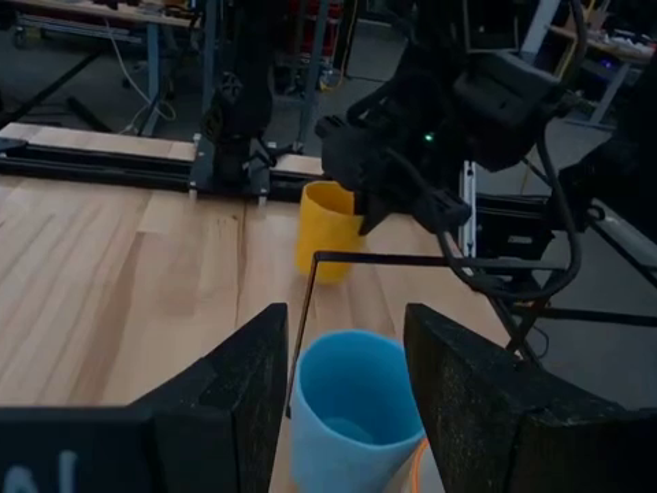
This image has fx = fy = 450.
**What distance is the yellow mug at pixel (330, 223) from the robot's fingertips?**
0.383 m

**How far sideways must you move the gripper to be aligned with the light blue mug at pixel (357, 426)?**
right 0.025 m

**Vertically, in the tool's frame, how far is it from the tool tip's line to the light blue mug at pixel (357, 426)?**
down 0.200 m

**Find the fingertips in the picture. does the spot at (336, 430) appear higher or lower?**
lower

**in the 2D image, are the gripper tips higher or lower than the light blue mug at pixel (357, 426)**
higher

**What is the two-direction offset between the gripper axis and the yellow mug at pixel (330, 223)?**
right 0.007 m, down 0.084 m

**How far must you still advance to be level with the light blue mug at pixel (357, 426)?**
0.192 m

